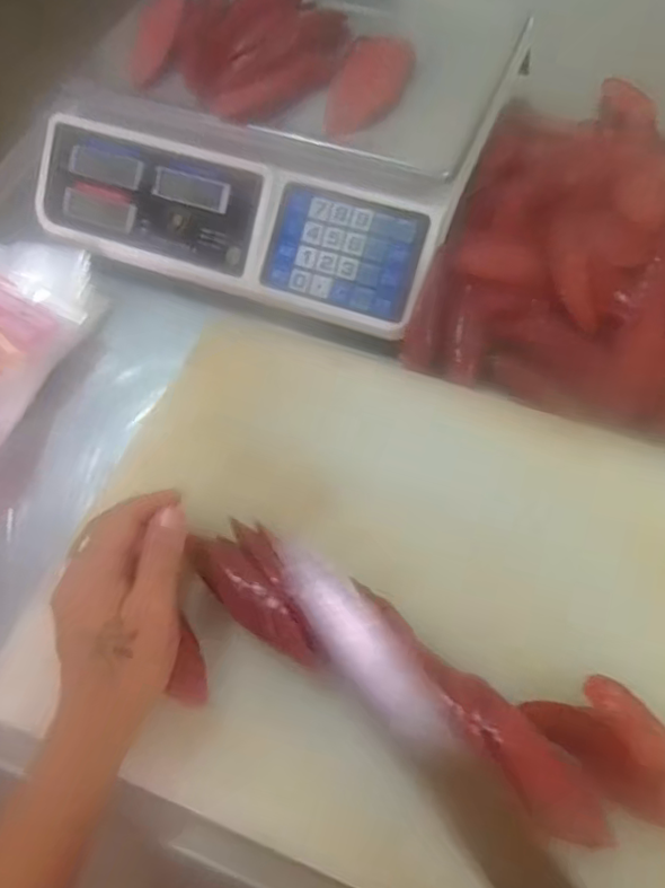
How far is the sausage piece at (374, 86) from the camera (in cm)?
50.4
